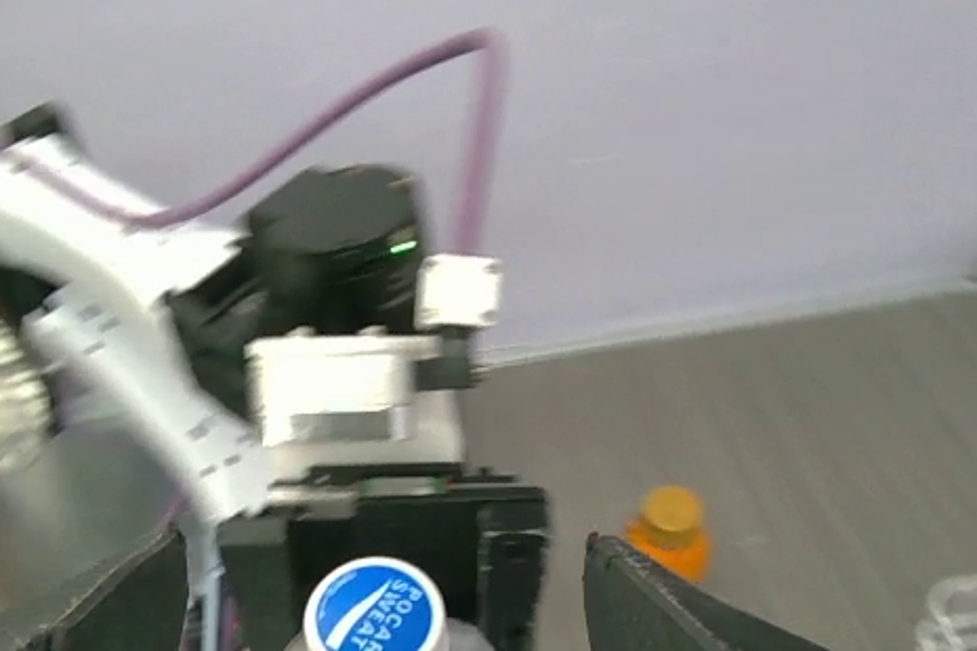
**A tray lid slides in from the camera's right side. Which is hidden last: the white cap at <377, 637> or the orange bottle at <667, 532>?**
the white cap

**Starting at the orange bottle at <667, 532> in the picture, which horizontal direction leads toward the white cap at <377, 637>, right or left?**
left

